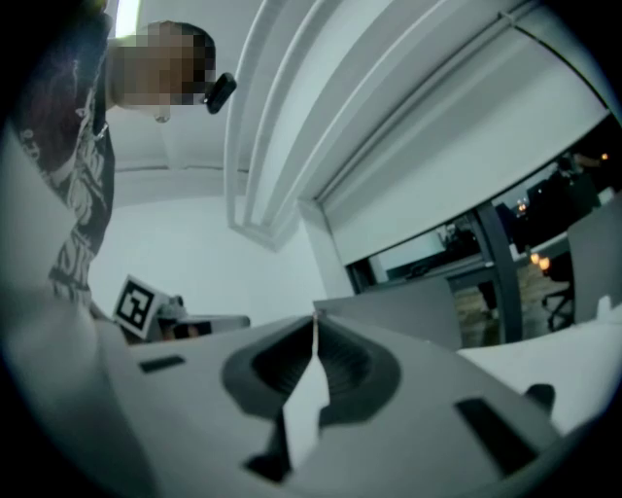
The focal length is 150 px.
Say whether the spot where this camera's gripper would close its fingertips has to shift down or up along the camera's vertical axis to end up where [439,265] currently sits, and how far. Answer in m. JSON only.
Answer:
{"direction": "down", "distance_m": 0.047}

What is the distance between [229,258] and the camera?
4.924ft

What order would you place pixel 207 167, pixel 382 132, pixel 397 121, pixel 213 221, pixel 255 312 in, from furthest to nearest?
pixel 207 167 → pixel 213 221 → pixel 255 312 → pixel 382 132 → pixel 397 121

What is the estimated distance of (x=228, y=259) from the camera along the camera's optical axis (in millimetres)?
1494

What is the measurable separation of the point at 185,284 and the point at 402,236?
1868 mm

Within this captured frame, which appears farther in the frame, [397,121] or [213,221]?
[213,221]

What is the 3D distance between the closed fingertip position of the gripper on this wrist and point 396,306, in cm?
49.3

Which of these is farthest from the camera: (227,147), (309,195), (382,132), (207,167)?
(207,167)

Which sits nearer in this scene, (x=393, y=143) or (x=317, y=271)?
(x=393, y=143)

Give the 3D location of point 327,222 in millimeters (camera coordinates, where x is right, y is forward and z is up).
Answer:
(115, 1211, 198)

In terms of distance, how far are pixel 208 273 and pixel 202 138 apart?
77.55 inches

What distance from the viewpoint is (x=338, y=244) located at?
1124 millimetres

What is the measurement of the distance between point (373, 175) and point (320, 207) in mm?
551

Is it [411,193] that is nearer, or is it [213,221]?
[411,193]

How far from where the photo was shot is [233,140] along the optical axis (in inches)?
27.88

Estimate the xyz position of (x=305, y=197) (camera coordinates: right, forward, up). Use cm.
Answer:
(-6.3, 118.4, 39.9)

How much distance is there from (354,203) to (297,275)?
0.797 m

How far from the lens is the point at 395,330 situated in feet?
1.536

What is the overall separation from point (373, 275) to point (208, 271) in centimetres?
159.5

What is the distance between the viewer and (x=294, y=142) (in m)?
0.863

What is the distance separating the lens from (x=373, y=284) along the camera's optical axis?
1.079 m

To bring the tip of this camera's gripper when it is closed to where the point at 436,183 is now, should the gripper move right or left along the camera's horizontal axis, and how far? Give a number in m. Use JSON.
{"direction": "right", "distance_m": 0.550}

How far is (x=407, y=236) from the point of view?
0.668 metres

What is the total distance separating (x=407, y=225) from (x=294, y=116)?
3.263 ft

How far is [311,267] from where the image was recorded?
3.589ft

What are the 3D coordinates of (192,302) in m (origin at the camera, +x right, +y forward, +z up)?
(-1.186, 1.161, -0.552)

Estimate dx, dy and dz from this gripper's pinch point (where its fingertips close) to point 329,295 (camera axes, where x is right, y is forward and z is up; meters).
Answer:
(0.123, 0.875, -0.287)
